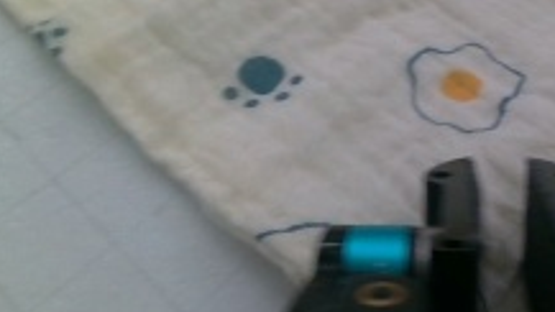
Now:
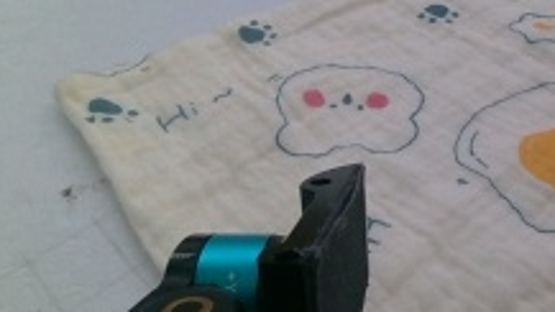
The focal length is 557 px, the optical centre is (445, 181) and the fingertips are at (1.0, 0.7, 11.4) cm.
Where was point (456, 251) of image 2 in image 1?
out of view
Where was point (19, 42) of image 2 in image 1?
out of view
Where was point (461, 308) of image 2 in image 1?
[303, 16]
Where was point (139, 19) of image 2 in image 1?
out of view
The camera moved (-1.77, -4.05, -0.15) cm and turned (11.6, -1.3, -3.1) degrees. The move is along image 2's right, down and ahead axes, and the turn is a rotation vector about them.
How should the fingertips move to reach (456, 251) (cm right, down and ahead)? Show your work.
Same point in image 1: out of view, so can't triangulate
Depth by eye ≈ 16.2 cm
Right of the camera = (x - centre x) · depth / focal length = (456 - 445) · 16.2 / 557 = 0.3 cm
Down from the camera = (y - centre y) · depth / focal length = (251 - 181) · 16.2 / 557 = 2.0 cm
From the fingertips = (right, down, depth) - fingertips = (0.3, 2.0, 16.2) - (1.0, 0.7, 11.4) = (-0.7, 1.3, 4.8) cm
Between the fingers? no
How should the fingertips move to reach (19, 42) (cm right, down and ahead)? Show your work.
Same point in image 1: out of view, so can't triangulate
Depth by eye ≈ 22.6 cm
Right of the camera ≈ -17.5 cm
Down from the camera ≈ -5.7 cm
From the fingertips = (right, down, depth) - fingertips = (-17.5, -5.7, 22.6) - (1.0, 0.7, 11.4) = (-18.5, -6.4, 11.2) cm
Between the fingers? no
